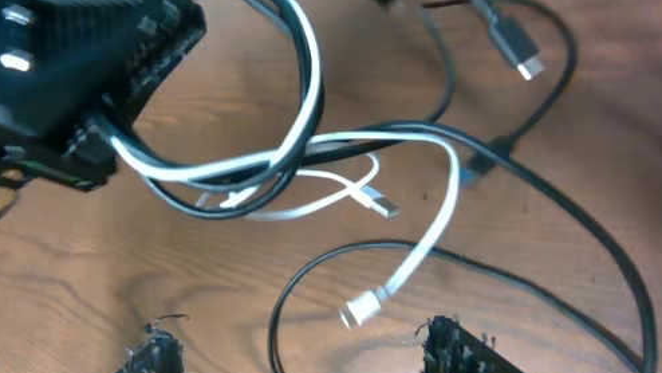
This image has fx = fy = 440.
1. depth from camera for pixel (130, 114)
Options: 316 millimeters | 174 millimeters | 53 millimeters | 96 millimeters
174 millimeters
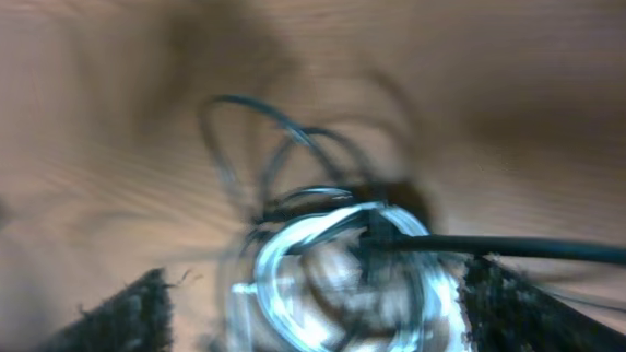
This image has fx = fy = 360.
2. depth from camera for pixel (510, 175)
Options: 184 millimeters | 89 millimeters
184 millimeters
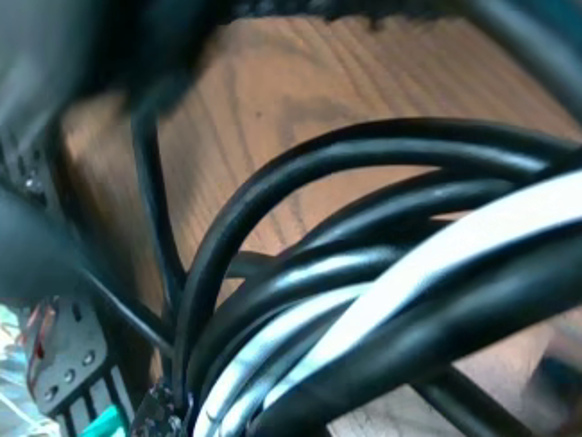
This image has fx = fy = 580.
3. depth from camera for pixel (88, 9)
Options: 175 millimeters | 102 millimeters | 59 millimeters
59 millimeters
